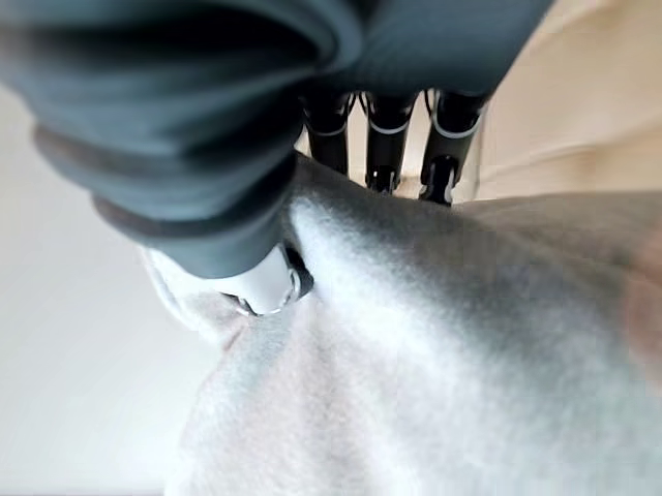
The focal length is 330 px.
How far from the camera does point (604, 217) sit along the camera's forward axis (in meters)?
0.111

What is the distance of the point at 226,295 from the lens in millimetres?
106

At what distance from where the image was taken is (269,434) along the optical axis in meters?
0.101

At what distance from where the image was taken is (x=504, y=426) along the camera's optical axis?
8.7 cm

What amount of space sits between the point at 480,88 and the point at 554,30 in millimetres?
576

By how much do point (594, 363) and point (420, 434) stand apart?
0.162ft

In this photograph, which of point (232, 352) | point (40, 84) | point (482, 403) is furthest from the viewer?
point (232, 352)

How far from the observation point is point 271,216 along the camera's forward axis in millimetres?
77

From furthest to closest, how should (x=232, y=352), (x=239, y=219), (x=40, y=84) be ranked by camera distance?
(x=232, y=352) > (x=239, y=219) > (x=40, y=84)

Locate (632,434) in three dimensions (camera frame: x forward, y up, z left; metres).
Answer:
(0.082, -0.044, -0.081)

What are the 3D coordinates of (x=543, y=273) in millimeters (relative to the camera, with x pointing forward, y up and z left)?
(97, -3, -67)

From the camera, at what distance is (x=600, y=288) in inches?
3.66

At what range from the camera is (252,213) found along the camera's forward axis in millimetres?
70

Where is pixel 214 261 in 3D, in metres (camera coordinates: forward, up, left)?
(0.078, 0.000, 0.025)

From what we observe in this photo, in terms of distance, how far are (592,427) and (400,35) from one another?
103 millimetres

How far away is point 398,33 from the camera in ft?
0.182

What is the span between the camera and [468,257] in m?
0.097

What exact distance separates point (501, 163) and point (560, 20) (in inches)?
8.09

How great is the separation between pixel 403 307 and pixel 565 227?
2.65 inches

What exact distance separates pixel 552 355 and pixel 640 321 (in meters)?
0.025

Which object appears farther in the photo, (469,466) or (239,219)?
(469,466)

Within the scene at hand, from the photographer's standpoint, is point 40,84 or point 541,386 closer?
point 40,84

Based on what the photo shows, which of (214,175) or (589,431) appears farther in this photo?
(589,431)
